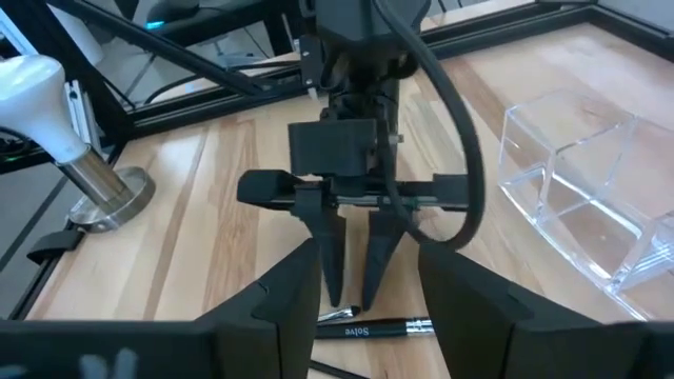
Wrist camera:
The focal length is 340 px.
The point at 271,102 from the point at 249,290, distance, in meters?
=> 0.479 m
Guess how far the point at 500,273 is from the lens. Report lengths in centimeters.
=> 25.3 cm
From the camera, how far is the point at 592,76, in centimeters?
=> 39.7 cm
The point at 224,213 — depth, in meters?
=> 0.365 m
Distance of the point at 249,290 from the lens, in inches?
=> 2.8 in
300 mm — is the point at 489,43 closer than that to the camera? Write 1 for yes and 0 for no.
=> 0
